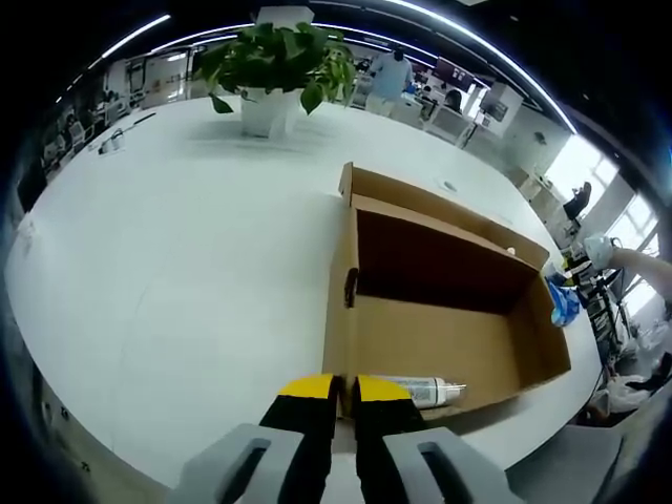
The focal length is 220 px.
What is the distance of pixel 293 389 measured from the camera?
88mm

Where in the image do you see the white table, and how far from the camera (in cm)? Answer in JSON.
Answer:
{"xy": [188, 263], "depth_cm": 20.4}

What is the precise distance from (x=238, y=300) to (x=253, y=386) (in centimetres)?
8.5

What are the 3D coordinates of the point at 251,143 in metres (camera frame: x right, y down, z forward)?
(-0.205, -0.282, 0.388)

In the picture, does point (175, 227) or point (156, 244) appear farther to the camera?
point (175, 227)

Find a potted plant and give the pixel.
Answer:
[274, 67]

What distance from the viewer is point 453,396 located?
169 mm

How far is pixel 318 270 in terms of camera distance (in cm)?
24.4

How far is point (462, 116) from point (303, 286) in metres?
2.591

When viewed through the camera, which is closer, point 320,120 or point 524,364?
point 524,364

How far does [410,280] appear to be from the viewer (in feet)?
0.763

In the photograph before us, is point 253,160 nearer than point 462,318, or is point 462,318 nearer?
point 462,318

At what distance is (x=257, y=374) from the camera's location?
0.545ft

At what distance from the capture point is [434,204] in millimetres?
331

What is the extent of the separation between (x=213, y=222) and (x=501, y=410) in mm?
447

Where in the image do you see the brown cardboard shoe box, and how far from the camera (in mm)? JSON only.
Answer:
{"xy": [441, 336], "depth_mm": 225}

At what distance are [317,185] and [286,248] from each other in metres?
0.148

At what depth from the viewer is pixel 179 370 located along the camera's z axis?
14.2cm

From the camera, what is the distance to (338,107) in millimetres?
733

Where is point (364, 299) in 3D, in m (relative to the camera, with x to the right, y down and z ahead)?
(0.019, 0.027, 0.222)

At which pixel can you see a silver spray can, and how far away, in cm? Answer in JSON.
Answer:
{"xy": [425, 391], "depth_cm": 16.2}
